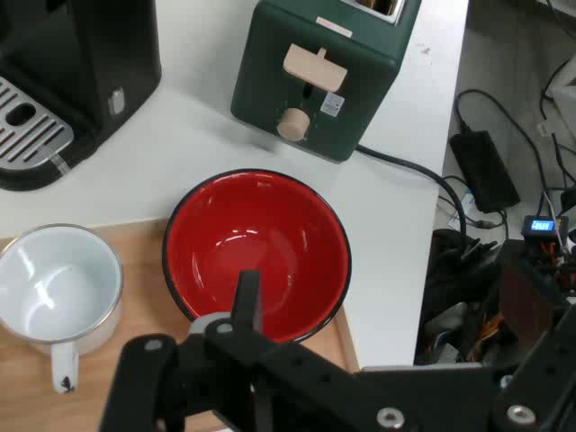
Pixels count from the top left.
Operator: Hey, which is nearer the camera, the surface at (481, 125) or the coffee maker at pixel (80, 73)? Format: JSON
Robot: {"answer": "coffee maker at pixel (80, 73)"}
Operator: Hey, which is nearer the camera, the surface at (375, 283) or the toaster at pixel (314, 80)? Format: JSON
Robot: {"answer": "toaster at pixel (314, 80)"}
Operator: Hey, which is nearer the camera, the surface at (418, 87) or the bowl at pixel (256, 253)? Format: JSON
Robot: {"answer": "bowl at pixel (256, 253)"}
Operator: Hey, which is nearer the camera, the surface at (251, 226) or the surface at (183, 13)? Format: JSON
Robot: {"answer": "surface at (251, 226)"}
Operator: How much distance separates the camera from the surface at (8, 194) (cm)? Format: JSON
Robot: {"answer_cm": 48.3}
